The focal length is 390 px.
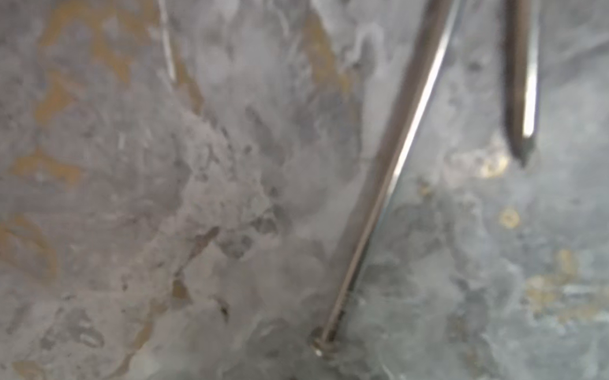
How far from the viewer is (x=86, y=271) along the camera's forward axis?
2.75 inches

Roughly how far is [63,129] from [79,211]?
0.014 m

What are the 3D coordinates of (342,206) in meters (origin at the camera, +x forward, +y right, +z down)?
(0.064, 0.006, 0.003)

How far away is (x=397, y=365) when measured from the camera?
0.078 m

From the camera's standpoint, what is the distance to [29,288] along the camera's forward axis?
7.1 cm

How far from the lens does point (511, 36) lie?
0.179 ft

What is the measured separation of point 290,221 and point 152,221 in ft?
0.079

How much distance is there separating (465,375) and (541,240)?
0.100ft

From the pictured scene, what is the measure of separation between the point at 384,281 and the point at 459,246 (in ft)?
0.045

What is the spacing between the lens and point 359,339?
75 mm

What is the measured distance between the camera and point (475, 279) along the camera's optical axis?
0.228 feet

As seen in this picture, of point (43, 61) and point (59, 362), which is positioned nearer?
point (43, 61)

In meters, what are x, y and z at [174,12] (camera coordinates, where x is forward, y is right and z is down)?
(0.053, -0.018, -0.022)

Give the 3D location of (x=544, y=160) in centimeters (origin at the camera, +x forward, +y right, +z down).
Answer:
(6.1, 3.5, -0.4)

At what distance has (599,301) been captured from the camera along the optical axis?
7.1 centimetres

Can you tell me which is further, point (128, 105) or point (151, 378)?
point (151, 378)

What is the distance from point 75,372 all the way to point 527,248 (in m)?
0.094

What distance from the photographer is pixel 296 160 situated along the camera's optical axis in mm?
62

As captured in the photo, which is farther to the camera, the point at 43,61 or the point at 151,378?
the point at 151,378

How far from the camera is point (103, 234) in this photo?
6.7cm
